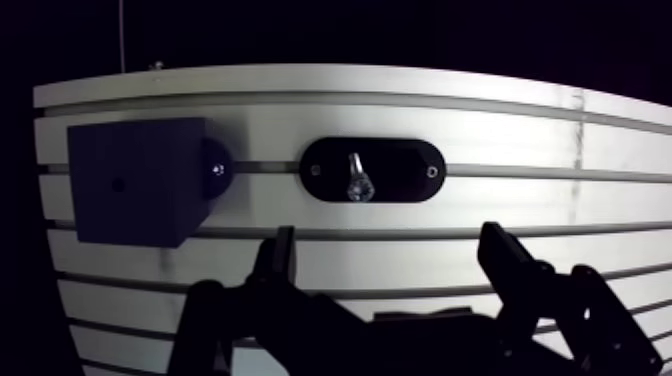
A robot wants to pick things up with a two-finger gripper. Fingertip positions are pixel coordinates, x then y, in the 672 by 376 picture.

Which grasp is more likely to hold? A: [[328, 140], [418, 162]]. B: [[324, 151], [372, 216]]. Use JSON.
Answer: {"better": "B", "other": "slips"}

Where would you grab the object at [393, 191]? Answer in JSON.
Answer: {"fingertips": [[343, 220], [363, 132]]}

